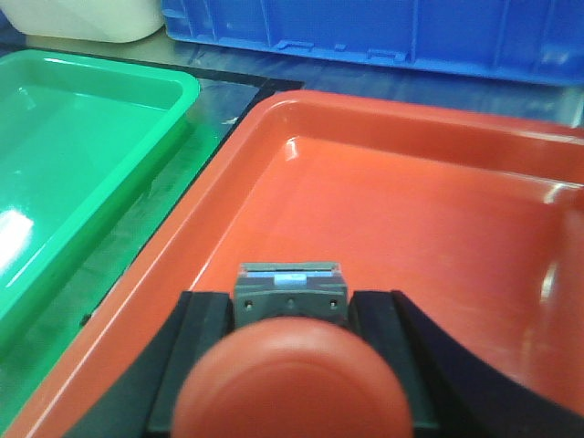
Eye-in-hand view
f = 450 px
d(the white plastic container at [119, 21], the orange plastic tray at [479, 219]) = 42 centimeters
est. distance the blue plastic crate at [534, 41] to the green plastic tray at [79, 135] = 38 centimeters
